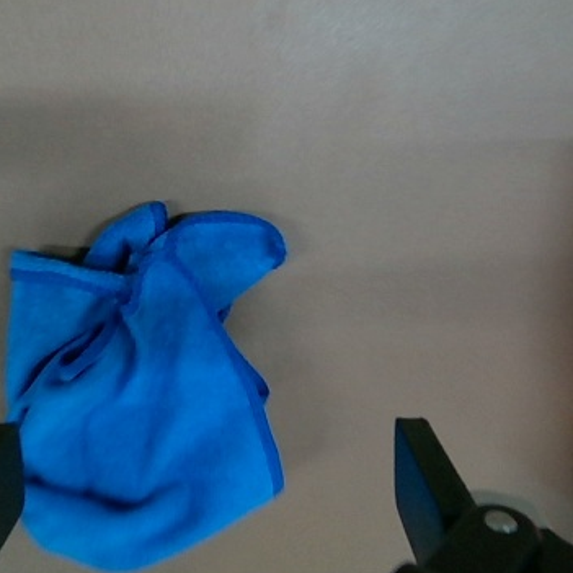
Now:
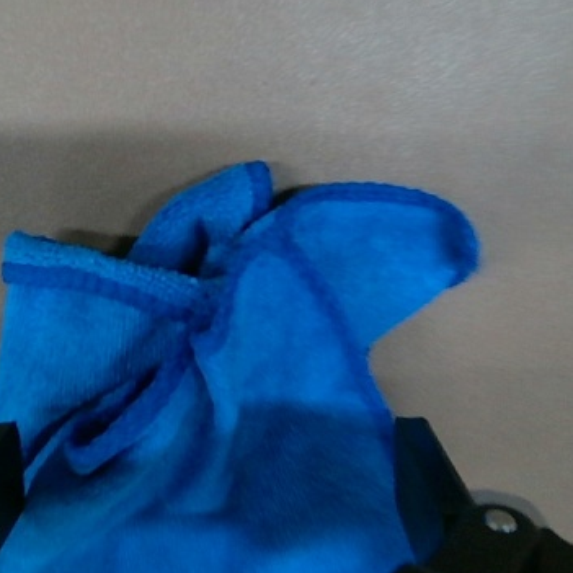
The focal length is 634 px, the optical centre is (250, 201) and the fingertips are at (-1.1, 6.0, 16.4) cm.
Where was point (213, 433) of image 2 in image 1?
[137, 356]
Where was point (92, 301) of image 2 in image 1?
[65, 289]
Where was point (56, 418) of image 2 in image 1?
[49, 353]
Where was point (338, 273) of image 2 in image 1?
[206, 265]
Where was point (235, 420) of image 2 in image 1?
[149, 349]
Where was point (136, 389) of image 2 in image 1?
[93, 335]
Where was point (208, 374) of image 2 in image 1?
[130, 325]
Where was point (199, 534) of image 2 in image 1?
[134, 415]
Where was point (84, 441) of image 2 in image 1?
[66, 363]
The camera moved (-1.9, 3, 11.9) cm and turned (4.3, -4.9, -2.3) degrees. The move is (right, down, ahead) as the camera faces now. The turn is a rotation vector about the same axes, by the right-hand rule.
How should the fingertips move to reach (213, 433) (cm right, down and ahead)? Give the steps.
In image 1: (137, 356)
Lens distortion: small
Corrected for the turn = (137, 356) rotated by (-4.3, 4.9, 2.3) degrees = (183, 402)
Shift in y = 402 - 433 = -31 px
Pixels from centre = 402 - 201 = 201 px
Depth = (focal length * move down - pixels from centre * move ahead) / shift = (634 * 3 - 201 * 11.9) / (-31) = (1902 - 2391.9) / (-31) = -489.9 / (-31) = 15.8 cm
Right of the camera = (x - centre x) * depth / focal length = (213 - 250) * 15.8 / 634 = -0.9 cm
Down from the camera = (y - centre y) * depth / focal length = (433 - 201) * 15.8 / 634 = 5.8 cm
Offset = (right, down, depth) - fingertips = (-0.9, 5.8, 15.8) - (-1.1, 6.0, 16.4) = (0.2, -0.2, -0.6) cm
If I closed now, would that point be between the fingertips? yes
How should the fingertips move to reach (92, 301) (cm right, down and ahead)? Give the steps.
In image 1: (65, 289)
Lens distortion: small
Corrected for the turn = (65, 289) rotated by (-4.3, 4.9, 2.3) degrees = (116, 329)
Shift in y = 329 - 301 = 28 px
Pixels from centre = 329 - 201 = 128 px
Depth = (focal length * move down - pixels from centre * move ahead) / shift = (634 * 3 - 128 * 11.9) / 28 = (1902 - 1523.2) / 28 = 378.8 / 28 = 13.5 cm
Right of the camera = (x - centre x) * depth / focal length = (92 - 250) * 13.5 / 634 = -3.4 cm
Down from the camera = (y - centre y) * depth / focal length = (301 - 201) * 13.5 / 634 = 2.1 cm
Offset = (right, down, depth) - fingertips = (-3.4, 2.1, 13.5) - (-1.1, 6.0, 16.4) = (-2.3, -3.9, -2.9) cm
If I closed now, would that point be between the fingertips? no
